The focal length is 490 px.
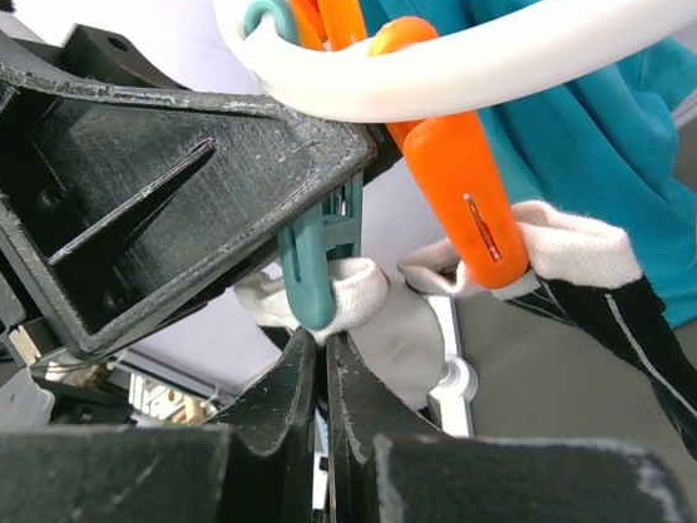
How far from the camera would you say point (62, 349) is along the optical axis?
0.115m

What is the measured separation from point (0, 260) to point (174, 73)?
1.395ft

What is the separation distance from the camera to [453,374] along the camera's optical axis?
1.869ft

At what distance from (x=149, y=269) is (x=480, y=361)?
1.742 ft

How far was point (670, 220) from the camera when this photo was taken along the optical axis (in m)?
0.452

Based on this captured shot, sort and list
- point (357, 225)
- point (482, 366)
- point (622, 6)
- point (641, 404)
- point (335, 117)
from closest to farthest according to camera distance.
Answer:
point (622, 6) < point (335, 117) < point (357, 225) < point (641, 404) < point (482, 366)

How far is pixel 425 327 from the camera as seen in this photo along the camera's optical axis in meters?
0.154

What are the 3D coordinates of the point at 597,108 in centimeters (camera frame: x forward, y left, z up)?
(36.1, -18.1, 11.1)

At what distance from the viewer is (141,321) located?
4.42 inches

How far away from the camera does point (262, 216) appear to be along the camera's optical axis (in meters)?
0.108

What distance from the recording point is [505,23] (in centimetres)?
7.6

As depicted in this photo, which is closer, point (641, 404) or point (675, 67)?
point (675, 67)

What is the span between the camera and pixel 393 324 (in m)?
0.145

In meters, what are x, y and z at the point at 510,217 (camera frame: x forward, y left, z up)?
(0.111, -0.036, 0.010)

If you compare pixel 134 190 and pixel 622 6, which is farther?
pixel 134 190

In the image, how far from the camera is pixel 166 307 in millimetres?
113

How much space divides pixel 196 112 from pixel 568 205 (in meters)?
0.395

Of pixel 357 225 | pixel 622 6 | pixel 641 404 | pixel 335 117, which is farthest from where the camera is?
pixel 641 404

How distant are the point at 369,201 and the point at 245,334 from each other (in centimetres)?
28.7

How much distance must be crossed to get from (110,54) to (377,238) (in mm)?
537

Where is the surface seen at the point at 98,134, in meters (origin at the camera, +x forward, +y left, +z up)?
(0.115, 0.060, 0.030)

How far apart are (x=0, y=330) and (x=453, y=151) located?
0.501ft

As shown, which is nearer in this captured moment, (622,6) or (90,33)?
(622,6)
